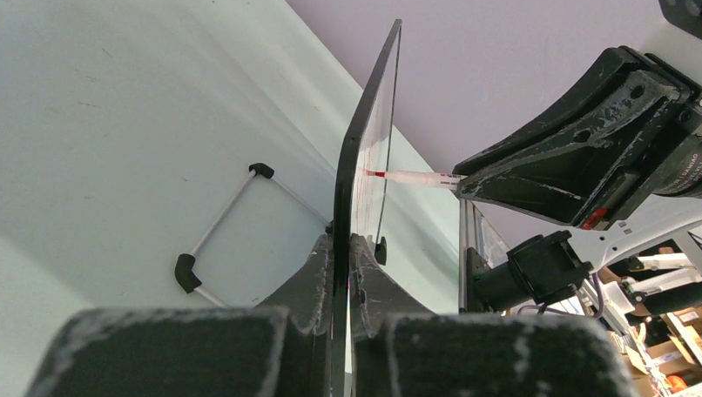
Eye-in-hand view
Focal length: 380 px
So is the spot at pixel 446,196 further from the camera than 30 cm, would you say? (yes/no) Yes
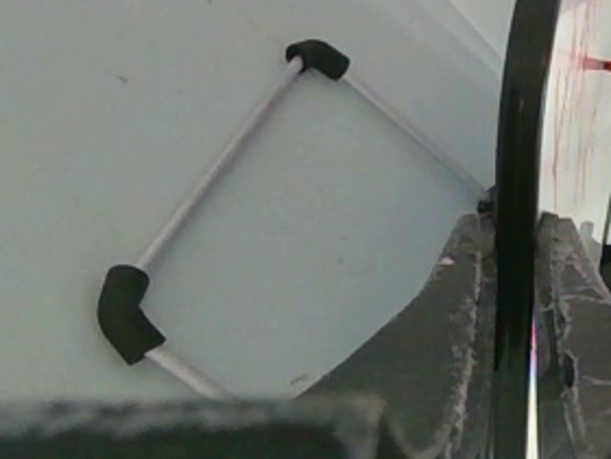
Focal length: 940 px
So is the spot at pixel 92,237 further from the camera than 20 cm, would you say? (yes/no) Yes
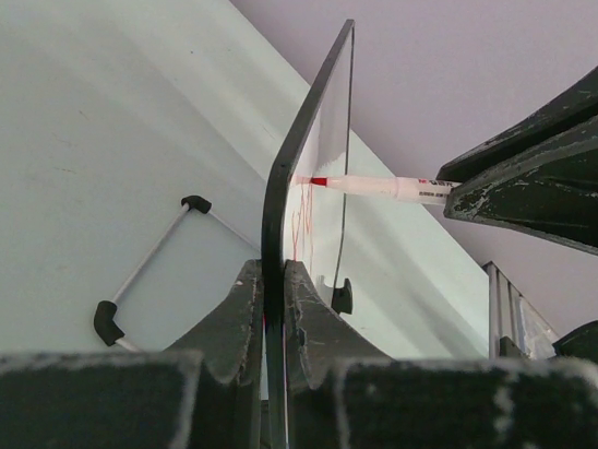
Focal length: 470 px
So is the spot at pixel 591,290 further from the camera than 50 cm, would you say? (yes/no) Yes
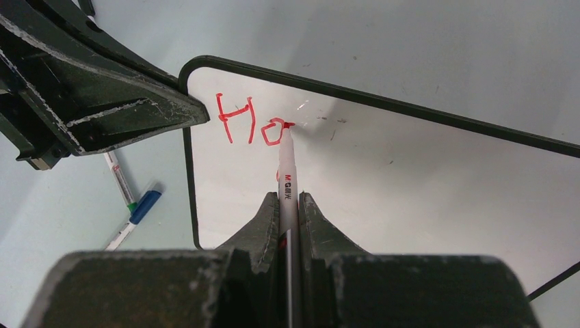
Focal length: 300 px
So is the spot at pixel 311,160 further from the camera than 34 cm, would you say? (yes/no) No
